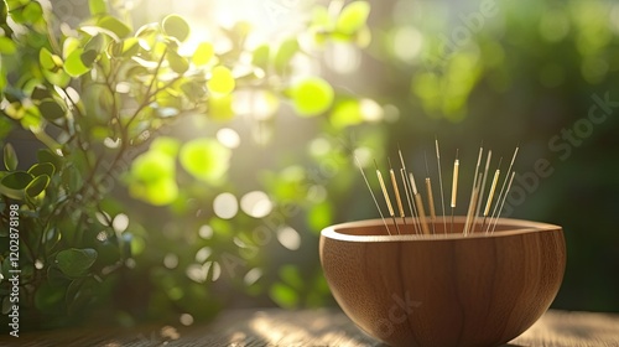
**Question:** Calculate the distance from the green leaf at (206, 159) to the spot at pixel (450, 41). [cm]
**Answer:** About 21.8 cm.

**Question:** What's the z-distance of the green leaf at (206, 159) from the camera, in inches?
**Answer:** About 26.8 in.

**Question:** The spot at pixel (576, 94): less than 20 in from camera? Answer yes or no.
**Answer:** No.

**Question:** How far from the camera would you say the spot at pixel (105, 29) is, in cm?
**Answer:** About 57.7 cm.

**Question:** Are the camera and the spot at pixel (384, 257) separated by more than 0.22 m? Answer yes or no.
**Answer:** Yes.

